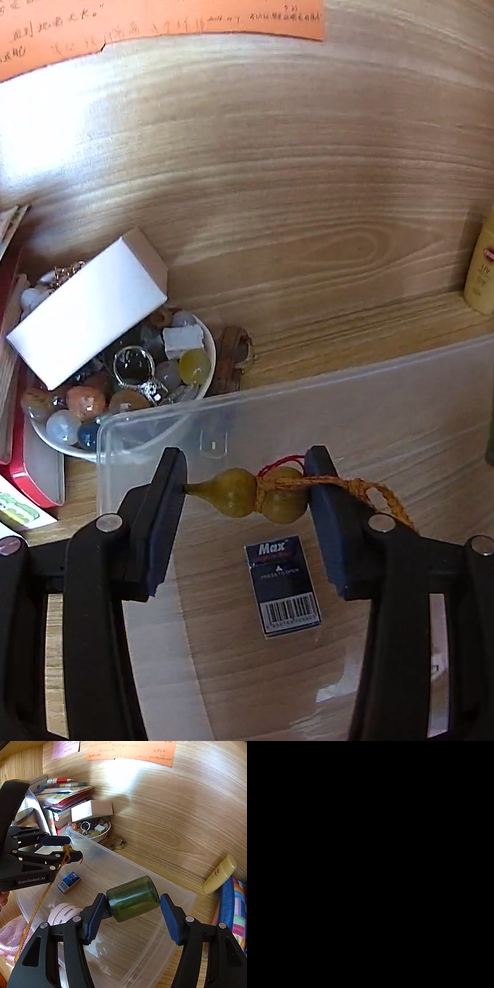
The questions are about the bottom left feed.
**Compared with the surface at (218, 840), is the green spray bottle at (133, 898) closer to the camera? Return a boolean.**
True

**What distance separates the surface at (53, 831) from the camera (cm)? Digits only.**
25.0

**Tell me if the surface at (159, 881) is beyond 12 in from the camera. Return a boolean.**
False

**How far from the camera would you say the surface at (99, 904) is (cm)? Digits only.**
9.5

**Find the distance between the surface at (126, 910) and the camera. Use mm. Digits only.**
107

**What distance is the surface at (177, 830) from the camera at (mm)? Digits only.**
216

